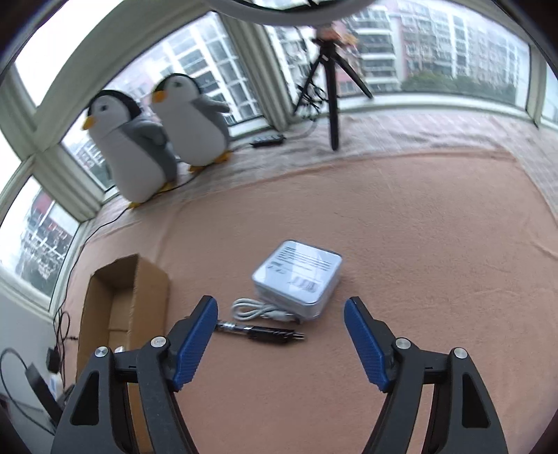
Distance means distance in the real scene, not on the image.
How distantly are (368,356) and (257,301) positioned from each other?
15.7 centimetres

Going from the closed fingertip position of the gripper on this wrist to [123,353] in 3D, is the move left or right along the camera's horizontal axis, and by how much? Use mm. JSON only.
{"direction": "left", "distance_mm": 67}

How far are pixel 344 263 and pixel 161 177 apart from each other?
41.3cm

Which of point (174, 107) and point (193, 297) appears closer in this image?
point (193, 297)

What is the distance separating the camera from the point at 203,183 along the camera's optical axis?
396 millimetres

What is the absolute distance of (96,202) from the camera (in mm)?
563

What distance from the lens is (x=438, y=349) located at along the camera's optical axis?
5.68 inches

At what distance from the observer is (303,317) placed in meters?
0.18

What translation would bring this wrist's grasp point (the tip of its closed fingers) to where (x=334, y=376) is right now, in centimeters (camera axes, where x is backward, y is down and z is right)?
(-3.7, 8.7, 4.9)

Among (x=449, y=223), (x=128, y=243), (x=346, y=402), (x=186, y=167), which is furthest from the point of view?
(x=186, y=167)

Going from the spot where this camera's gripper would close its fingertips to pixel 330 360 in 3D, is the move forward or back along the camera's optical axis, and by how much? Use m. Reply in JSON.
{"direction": "forward", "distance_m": 0.047}

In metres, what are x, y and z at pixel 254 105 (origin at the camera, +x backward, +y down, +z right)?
(-0.413, -0.308, -0.059)

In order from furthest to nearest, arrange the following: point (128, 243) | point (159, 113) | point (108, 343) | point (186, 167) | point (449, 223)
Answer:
point (186, 167) → point (128, 243) → point (159, 113) → point (108, 343) → point (449, 223)

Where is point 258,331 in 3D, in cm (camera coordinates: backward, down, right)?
(-20.4, 9.0, -2.2)

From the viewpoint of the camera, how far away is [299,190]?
302 millimetres

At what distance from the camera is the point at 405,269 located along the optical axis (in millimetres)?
198

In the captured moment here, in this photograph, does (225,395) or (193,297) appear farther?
(193,297)

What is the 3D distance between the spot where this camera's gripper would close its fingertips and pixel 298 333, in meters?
0.09

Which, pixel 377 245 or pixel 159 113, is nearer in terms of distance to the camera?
pixel 377 245

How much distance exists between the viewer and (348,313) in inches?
4.14

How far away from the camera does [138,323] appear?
0.645 ft

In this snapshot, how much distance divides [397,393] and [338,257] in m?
0.16

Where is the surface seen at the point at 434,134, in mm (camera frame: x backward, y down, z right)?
(-289, -201, 288)

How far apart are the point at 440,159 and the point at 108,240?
0.74 metres

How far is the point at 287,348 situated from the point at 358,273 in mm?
106

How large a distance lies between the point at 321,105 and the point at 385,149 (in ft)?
0.63

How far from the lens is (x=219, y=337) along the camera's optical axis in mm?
220
